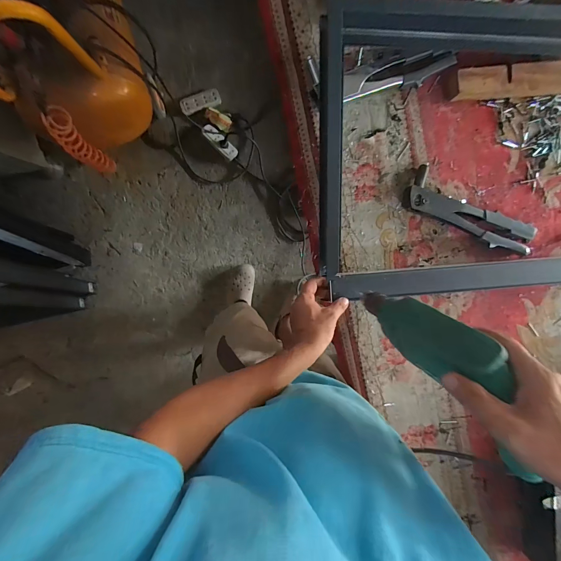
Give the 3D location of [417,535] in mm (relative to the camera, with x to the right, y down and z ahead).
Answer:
(110, 205, 244)

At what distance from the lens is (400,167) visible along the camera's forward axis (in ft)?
1.750

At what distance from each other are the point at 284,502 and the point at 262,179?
115.5 centimetres

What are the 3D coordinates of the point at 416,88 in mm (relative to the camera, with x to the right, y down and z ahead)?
(229, -322, 510)

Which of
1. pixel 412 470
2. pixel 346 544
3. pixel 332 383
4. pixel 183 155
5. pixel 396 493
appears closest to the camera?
pixel 346 544

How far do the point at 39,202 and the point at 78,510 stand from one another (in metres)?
1.313

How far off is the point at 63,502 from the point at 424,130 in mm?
650

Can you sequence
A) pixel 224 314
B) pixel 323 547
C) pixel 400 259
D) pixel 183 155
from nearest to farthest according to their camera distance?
1. pixel 323 547
2. pixel 400 259
3. pixel 224 314
4. pixel 183 155

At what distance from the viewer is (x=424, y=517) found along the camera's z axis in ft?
0.863

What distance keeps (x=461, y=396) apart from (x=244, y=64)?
1.250m

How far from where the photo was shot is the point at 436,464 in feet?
2.010

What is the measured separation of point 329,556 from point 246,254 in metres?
1.140

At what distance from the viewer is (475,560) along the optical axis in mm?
230

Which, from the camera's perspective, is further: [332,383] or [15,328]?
[15,328]

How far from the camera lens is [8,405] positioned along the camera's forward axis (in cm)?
138.4

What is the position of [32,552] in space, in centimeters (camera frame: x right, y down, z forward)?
(-13.4, 14.7, 16.4)

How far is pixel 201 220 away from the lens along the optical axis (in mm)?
1248

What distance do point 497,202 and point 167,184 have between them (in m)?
1.094

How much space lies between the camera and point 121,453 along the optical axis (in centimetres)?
23.7

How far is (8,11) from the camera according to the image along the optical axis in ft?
1.620

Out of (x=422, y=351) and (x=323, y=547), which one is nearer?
(x=323, y=547)

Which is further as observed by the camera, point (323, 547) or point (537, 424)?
point (537, 424)

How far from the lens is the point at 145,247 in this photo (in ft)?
4.068
